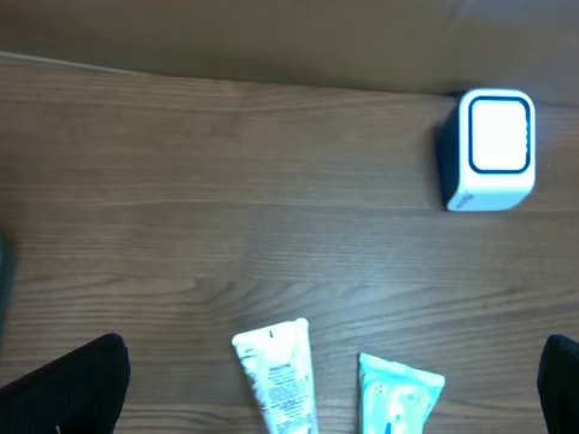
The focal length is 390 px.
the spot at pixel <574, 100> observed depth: 50.4 centimetres
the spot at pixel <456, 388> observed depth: 40.3 centimetres
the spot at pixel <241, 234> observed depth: 44.7 centimetres
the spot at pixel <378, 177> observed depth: 47.4 centimetres
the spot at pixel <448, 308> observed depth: 42.8 centimetres
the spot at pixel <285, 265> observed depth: 43.8 centimetres
